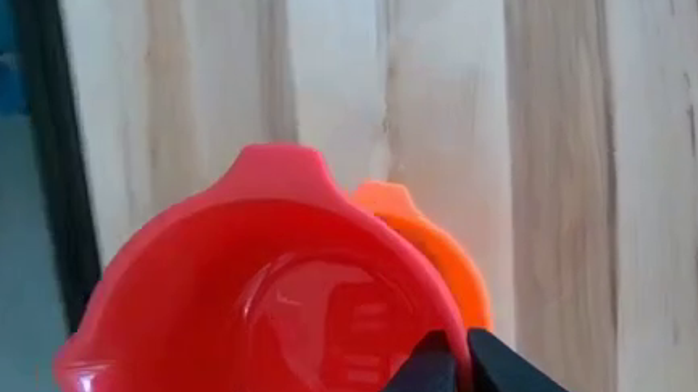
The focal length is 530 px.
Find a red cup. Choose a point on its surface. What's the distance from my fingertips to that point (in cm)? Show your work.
Where the fingertips would meet: pixel (461, 352), depth ~ 10.9 cm
Red cup: pixel (268, 302), depth ~ 13.5 cm
Forward = object depth - fingertip depth = 13.5 - 10.9 = 2.6 cm
Right of the fingertips ~ -4.7 cm
Down from the fingertips ~ -0.8 cm
Straight-line distance = sqrt(forward**2 + right**2 + down**2) = sqrt(2.6**2 + (-4.7)**2 + (-0.8)**2) = 5.4 cm
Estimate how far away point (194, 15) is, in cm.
21.6
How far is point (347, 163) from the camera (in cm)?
22.3
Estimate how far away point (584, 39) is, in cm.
21.1
